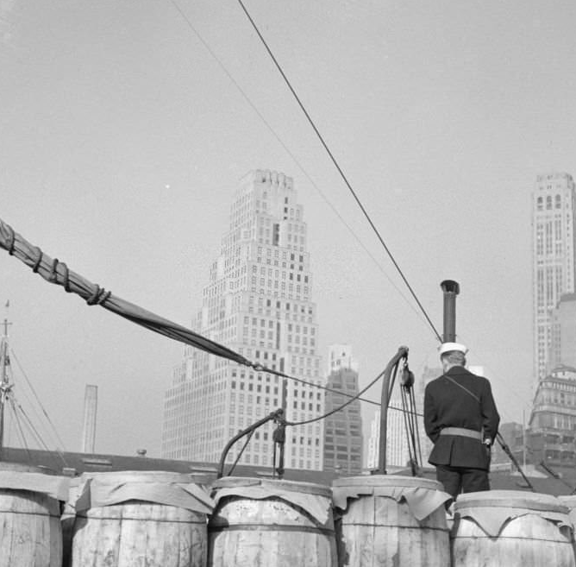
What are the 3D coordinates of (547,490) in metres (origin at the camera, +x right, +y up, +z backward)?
(16.58, -13.20, -66.69)

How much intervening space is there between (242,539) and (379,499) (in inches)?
33.6

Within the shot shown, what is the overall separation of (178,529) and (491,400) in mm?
2914

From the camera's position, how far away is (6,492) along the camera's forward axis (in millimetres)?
5224

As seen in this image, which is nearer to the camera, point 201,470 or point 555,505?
point 555,505

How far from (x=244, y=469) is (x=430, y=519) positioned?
5465cm

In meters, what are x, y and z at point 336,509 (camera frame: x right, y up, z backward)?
(0.28, -1.29, -5.97)

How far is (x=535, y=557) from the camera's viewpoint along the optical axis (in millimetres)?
5878

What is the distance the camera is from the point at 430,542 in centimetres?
592

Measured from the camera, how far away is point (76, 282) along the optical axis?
315 inches

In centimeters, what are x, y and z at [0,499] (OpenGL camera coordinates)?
(-144, -108, -520)

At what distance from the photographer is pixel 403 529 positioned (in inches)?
231

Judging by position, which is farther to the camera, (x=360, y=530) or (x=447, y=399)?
(x=447, y=399)

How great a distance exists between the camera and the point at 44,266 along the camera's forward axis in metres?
7.84

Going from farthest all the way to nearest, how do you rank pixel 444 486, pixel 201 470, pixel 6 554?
pixel 201 470 > pixel 444 486 > pixel 6 554

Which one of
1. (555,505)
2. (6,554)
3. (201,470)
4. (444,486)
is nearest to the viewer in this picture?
(6,554)

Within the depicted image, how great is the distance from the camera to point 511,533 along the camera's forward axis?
5933 millimetres

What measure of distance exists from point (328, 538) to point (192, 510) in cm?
77

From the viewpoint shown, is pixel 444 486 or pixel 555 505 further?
pixel 444 486

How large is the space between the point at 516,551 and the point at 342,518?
99cm

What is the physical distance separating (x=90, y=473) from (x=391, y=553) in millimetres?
1753

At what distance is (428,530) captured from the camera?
5.93 m

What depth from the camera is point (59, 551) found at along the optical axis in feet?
17.8
